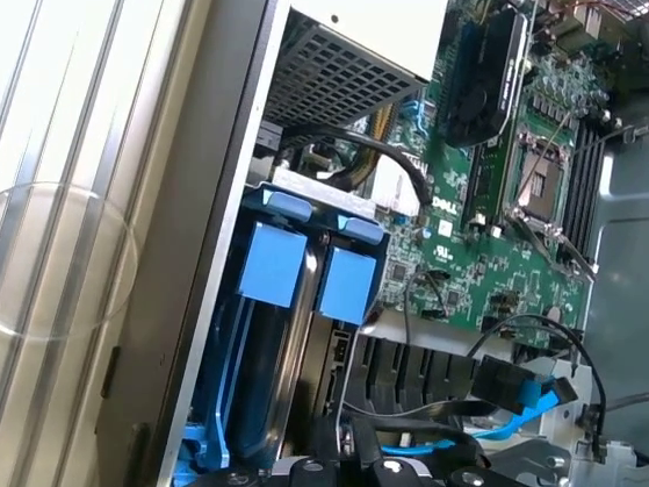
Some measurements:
**Which is nearer to the camera, would you say: the disk near [274, 266] or the spot at [397, 467]? Tell me briefly.**
The spot at [397, 467] is nearer the lens.

**Of the spot at [79, 355] and the spot at [625, 22], which one is farther from the camera? Tell me briefly.**
My answer is the spot at [625, 22].

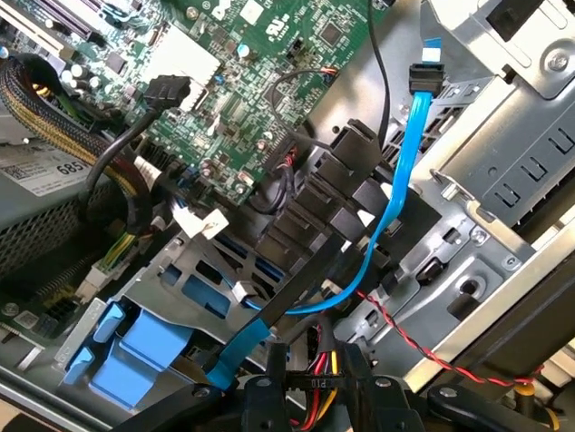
**Which is nearer to the camera, would you say: the motherboard near [262, 52] or the spot at [350, 279]? Tell me briefly.**
The spot at [350, 279] is nearer the lens.

**Of the disk near [144, 346] and the grey power-supply box near [34, 171], which one is farther from the camera? Tell me briefly.**
My answer is the grey power-supply box.

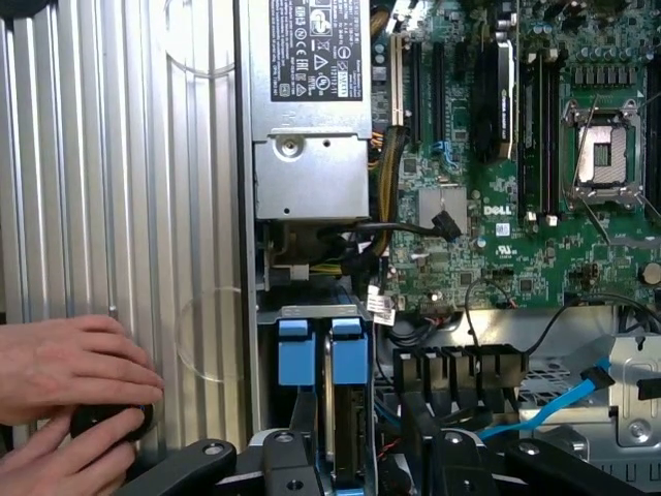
**Which is nearer to the camera, would you say: the ribbed panel near [125, 156] or the spot at [369, 279]? Tell me briefly.**
The spot at [369, 279] is nearer the lens.

